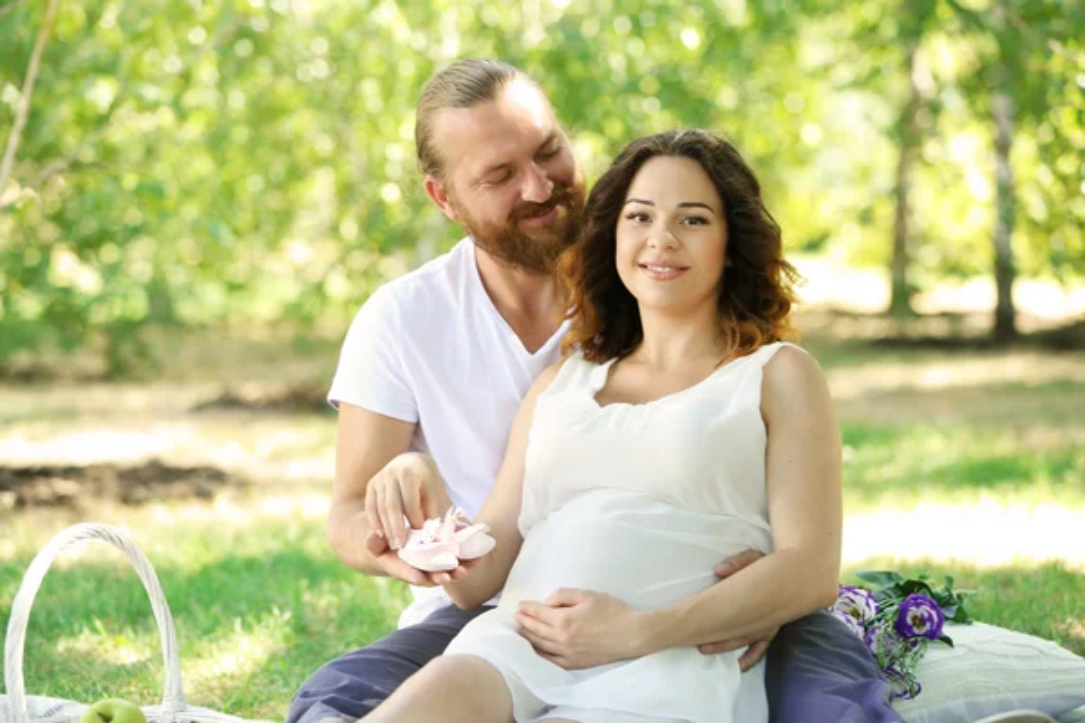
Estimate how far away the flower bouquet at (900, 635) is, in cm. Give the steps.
Endpoints: (831, 613), (967, 613)
Real size ≈ 30.7 cm
Size in pixels = 967 − 831 = 136 px
Focal length ≈ 1480 px
Distance from the camera = focal length × real size / size in pixels = 1480 × 30.7 / 136 = 334.1 cm
